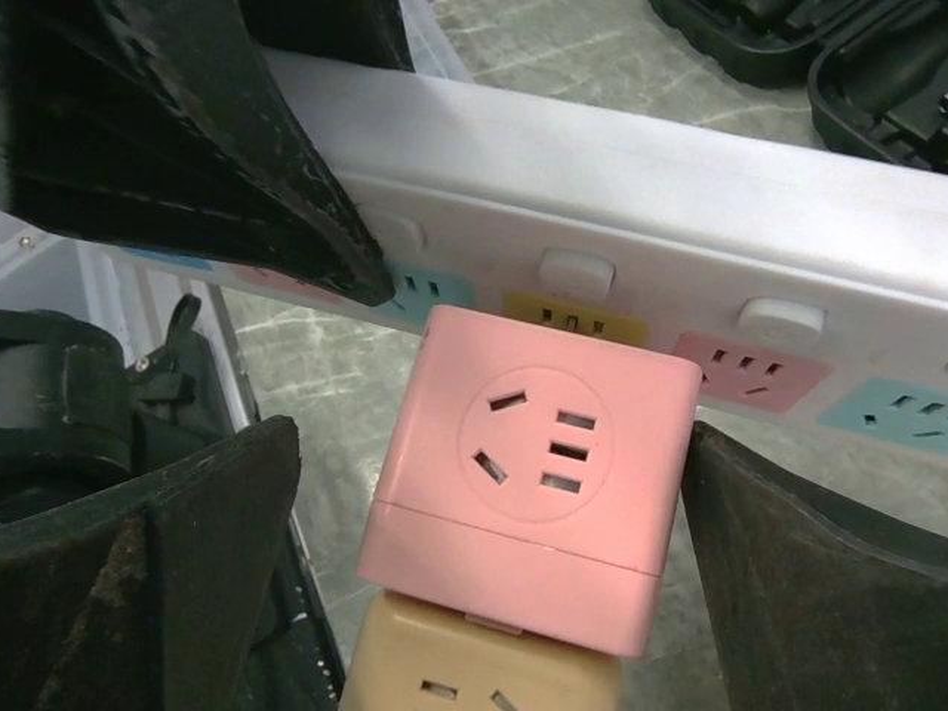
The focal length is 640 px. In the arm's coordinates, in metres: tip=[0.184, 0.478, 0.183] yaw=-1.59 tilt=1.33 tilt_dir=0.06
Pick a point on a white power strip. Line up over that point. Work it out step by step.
White power strip: at (889, 299)
Where the gripper would land: (486, 433)
Offset right in the picture ≈ 0.083 m
Offset up in the picture ≈ 0.010 m
Picture right, in the arm's axes = (cos(yaw), sin(yaw)) = (cos(-1.59), sin(-1.59)) = (-0.019, -1.000)
Picture up, in the arm's axes = (-sin(yaw), cos(yaw)) = (1.000, -0.019)
Move = offset right * picture right + offset up * picture up = 0.083 * (-0.019, -1.000) + 0.010 * (1.000, -0.019) = (0.008, -0.083) m
Target = tip + move = (0.184, 0.478) + (0.008, -0.083) = (0.192, 0.395) m
Distance to move = sqrt(0.008^2 + (-0.083)^2) = 0.083 m
Lined up already (within 0.02 m)? 0.083 >= 0.02, so no
